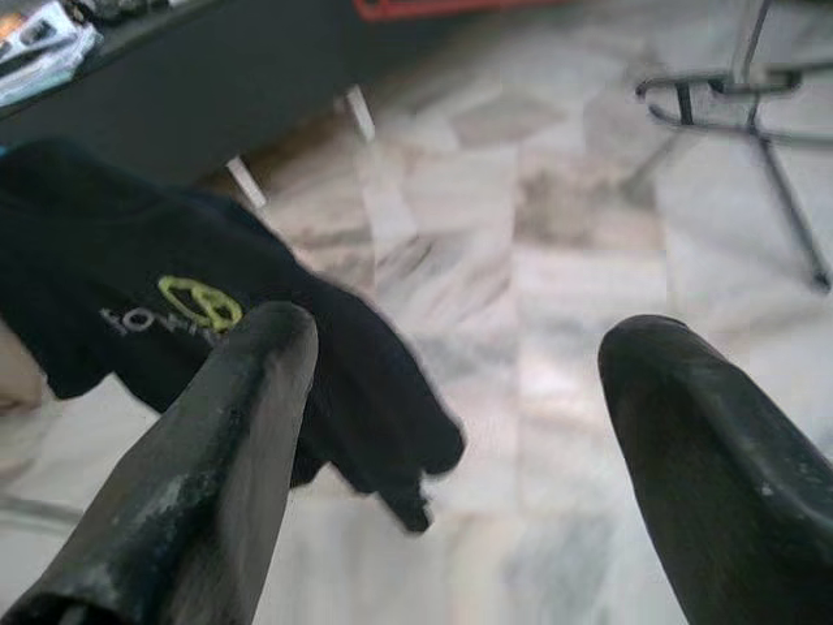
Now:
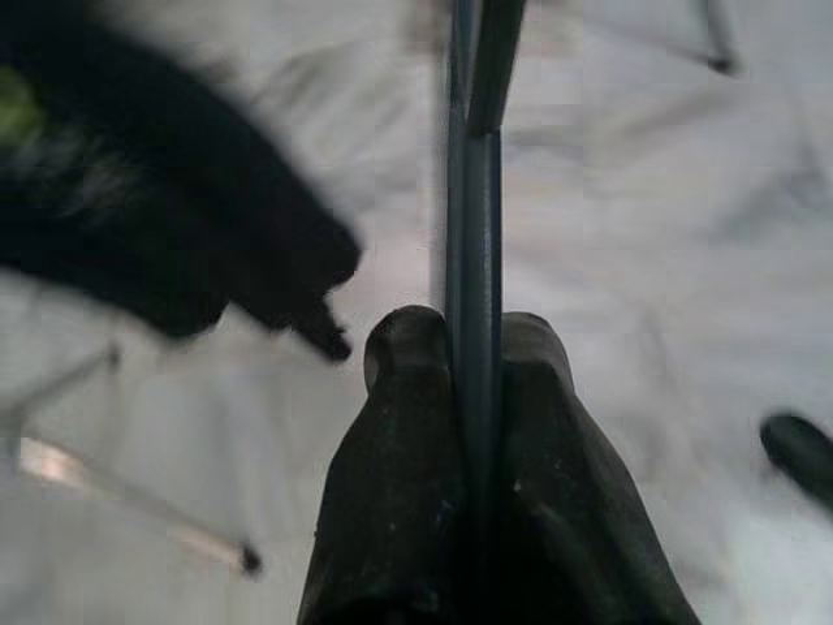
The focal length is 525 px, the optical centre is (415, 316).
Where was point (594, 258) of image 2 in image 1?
hidden
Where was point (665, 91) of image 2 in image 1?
[757, 297]
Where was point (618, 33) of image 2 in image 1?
[710, 240]
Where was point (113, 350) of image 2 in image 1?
hidden
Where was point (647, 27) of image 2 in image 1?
[739, 238]
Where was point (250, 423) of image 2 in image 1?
[328, 564]
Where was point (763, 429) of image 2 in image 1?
out of view
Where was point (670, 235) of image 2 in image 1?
hidden
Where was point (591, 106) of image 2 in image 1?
[682, 303]
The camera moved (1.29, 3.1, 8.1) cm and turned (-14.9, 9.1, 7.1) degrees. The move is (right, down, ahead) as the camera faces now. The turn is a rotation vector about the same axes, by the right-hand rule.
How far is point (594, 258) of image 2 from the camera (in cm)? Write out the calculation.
Match in image 1: hidden, so can't triangulate
Depth: about 78.0 cm
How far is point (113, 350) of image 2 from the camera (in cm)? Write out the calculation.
Match in image 1: hidden, so can't triangulate
Depth: about 87.2 cm
